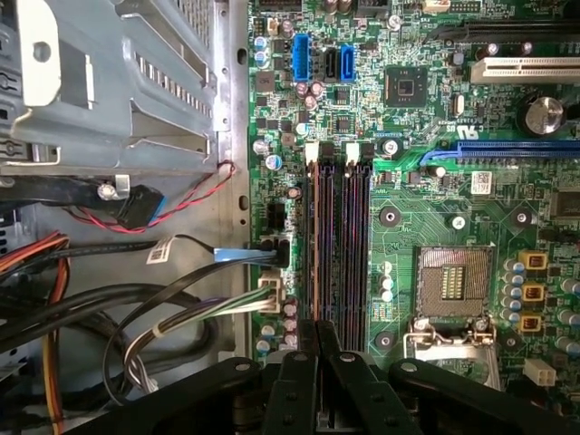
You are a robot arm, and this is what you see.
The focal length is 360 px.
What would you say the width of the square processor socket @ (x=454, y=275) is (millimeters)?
around 42 millimeters
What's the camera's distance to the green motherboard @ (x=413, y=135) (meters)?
around 0.20 meters
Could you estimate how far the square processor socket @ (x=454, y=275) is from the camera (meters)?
around 0.21 meters
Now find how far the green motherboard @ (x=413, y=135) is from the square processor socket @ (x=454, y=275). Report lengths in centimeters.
around 8 centimeters
